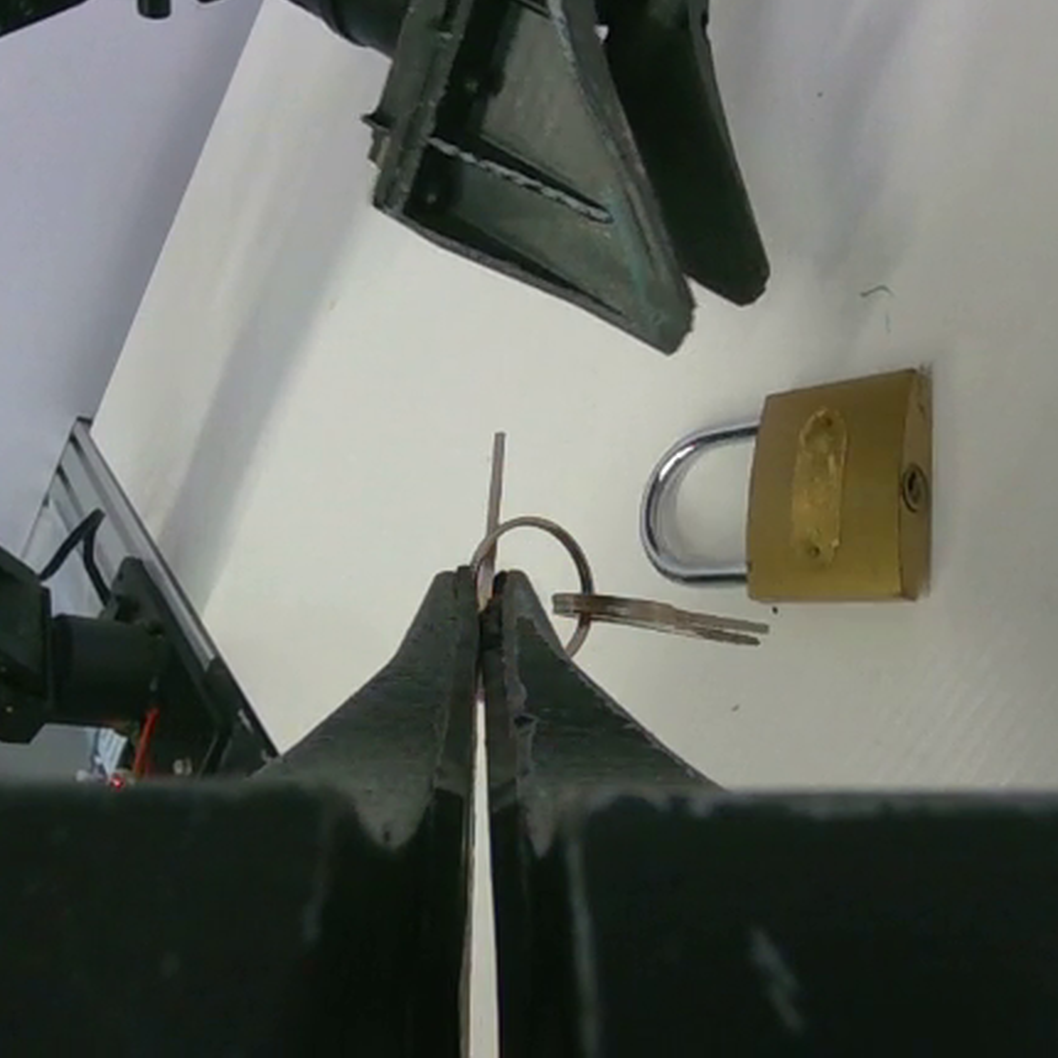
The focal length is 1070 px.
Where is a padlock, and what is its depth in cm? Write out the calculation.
Pixel: (842, 436)
Opposite edges: (786, 394), (786, 599)
Apparent size = 599 - 394 = 205 px
Real size ≈ 6.3 cm
Depth = focal length × real size / apparent size = 1070 × 6.3 / 205 = 32.9 cm
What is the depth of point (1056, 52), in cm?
30.3
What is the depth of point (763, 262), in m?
0.32
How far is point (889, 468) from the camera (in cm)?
29.5
